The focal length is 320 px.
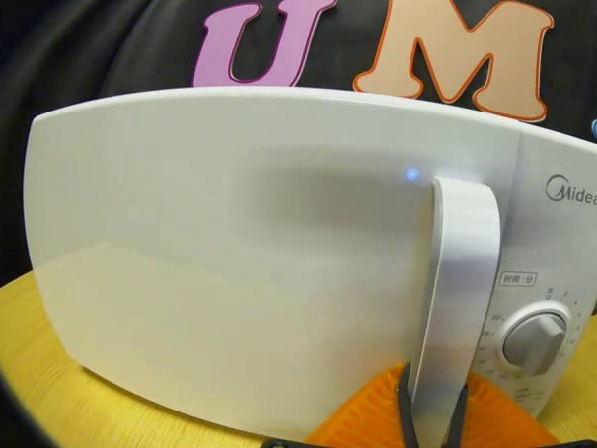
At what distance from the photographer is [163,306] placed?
0.143 metres

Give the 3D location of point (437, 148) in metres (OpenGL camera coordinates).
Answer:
(0.047, 0.031, -0.100)

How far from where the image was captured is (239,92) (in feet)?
0.370

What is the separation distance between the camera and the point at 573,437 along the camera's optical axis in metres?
0.121

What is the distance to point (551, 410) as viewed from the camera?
162 millimetres

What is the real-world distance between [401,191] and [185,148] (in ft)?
0.291

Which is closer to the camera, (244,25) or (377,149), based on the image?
(377,149)

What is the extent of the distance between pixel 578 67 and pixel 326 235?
1.996 feet

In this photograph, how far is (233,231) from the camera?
4.85 inches

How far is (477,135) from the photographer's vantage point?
96 mm

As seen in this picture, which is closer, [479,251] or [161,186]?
[479,251]

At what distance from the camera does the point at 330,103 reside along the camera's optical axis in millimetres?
105

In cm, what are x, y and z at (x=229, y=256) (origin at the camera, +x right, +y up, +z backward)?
(-2.9, -1.4, -12.6)

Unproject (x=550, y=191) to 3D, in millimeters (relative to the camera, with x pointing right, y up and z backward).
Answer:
(96, 16, -93)

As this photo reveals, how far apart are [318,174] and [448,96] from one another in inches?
16.90

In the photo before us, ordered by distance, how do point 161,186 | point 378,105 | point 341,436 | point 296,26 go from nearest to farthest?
point 341,436 < point 378,105 < point 161,186 < point 296,26

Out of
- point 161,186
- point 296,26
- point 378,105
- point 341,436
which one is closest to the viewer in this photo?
point 341,436

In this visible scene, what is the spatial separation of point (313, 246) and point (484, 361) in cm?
9.9

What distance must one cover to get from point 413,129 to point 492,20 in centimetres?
51.3

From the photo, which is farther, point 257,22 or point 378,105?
point 257,22

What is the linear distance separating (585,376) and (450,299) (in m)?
0.306

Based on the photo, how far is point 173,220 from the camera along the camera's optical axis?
0.426 ft

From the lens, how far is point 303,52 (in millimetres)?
473
